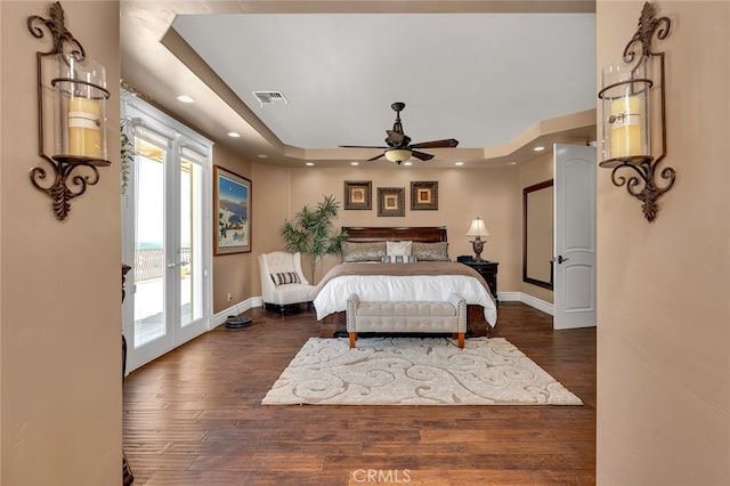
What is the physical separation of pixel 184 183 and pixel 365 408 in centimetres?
348

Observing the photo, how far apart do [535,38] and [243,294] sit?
212 inches

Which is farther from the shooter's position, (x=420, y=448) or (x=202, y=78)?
(x=202, y=78)

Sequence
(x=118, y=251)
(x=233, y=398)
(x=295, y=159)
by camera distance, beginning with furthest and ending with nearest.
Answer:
1. (x=295, y=159)
2. (x=233, y=398)
3. (x=118, y=251)

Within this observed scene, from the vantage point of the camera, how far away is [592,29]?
2.48 m

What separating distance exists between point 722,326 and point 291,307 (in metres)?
5.48

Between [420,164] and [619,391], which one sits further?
[420,164]

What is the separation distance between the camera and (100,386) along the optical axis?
141cm

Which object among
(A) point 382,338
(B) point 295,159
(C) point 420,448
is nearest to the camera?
(C) point 420,448

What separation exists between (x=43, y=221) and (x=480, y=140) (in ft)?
18.6

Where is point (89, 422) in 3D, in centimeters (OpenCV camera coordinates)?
(-106, 69, 135)

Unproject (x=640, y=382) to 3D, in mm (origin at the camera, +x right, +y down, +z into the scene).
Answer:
(972, 493, 1233)

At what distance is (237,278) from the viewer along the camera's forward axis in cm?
583

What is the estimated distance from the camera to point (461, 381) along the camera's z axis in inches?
119

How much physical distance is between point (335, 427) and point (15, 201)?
2.06m

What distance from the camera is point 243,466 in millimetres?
1953

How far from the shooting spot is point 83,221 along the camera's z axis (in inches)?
51.3

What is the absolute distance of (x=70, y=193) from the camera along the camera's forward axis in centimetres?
122

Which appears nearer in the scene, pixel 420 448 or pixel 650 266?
pixel 650 266

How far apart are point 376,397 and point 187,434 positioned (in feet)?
4.36

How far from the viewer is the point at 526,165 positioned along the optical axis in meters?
6.61

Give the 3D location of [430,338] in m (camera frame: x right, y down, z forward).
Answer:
(0.80, 1.16, 4.24)

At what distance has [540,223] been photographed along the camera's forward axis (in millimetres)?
6102
